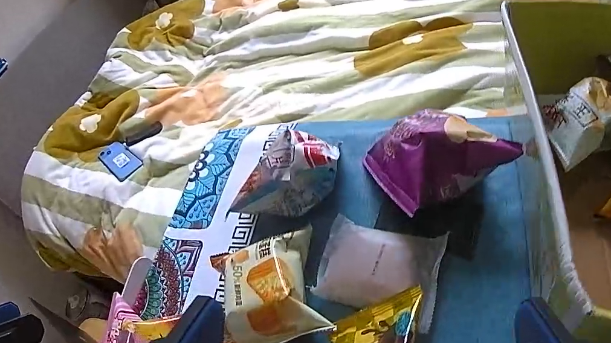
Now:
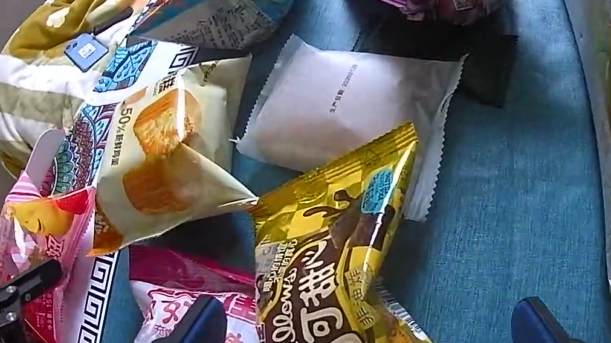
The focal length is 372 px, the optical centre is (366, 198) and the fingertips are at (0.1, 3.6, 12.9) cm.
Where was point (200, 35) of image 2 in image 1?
[274, 209]
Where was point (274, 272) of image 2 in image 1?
out of view
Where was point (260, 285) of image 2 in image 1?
out of view
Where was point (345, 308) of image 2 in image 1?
out of view
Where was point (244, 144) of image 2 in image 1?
[317, 290]
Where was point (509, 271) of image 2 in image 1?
out of view
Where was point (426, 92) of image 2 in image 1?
[426, 261]
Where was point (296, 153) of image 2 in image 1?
[351, 297]
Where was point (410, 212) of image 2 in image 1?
[420, 329]
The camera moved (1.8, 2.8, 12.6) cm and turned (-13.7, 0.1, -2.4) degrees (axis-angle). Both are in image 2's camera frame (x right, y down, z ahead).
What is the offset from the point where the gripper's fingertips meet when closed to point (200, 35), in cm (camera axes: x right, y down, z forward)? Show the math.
Match in image 1: (274, 209)
Lens distortion: too large to triangulate
Estimated depth ≈ 19.0 cm
Right of the camera ≈ -9.9 cm
Down from the camera ≈ -9.7 cm
Offset = (right, down, depth) - fingertips = (-9.9, -9.7, 19.0) - (0.1, 3.6, 12.9) = (-10.0, -13.3, 6.1) cm
Is that point where the fingertips would close? no
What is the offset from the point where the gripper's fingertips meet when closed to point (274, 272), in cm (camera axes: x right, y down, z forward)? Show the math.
Match in image 1: out of view, so can't triangulate
Estimated depth ≈ 12.3 cm
Right of the camera = (x - centre x) · depth / focal length = (274 - 366) · 12.3 / 372 = -3.0 cm
Down from the camera = (y - centre y) · depth / focal length = (272 - 198) · 12.3 / 372 = 2.4 cm
Offset = (right, down, depth) - fingertips = (-3.0, 2.4, 12.3) - (0.1, 3.6, 12.9) = (-3.1, -1.2, -0.6) cm
Is that point where the fingertips would close? maybe
